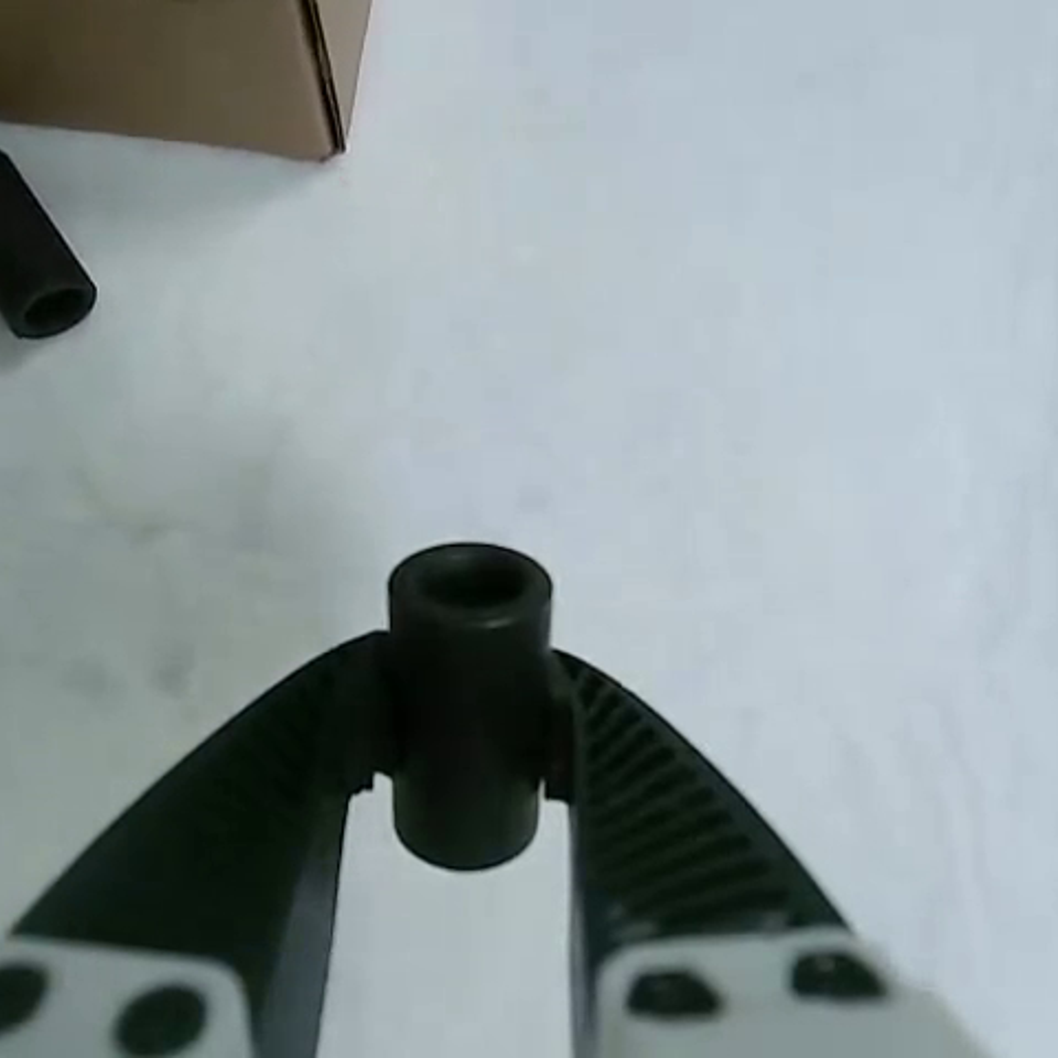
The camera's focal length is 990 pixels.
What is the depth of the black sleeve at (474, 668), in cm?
13.4
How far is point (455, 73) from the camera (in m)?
0.219
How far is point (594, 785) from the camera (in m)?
0.105
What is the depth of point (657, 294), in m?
0.210
